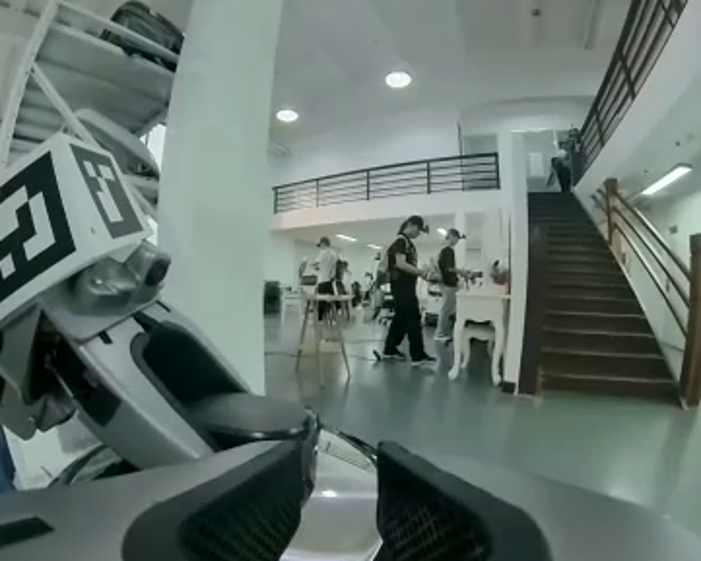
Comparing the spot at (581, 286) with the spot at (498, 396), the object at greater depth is the spot at (581, 286).
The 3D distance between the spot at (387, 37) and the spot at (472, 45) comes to 1.88 metres.
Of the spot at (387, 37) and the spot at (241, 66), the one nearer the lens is the spot at (241, 66).
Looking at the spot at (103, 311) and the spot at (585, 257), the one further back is the spot at (585, 257).
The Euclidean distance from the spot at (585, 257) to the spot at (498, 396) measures 2.53 metres.
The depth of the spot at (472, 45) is 5.24 metres.
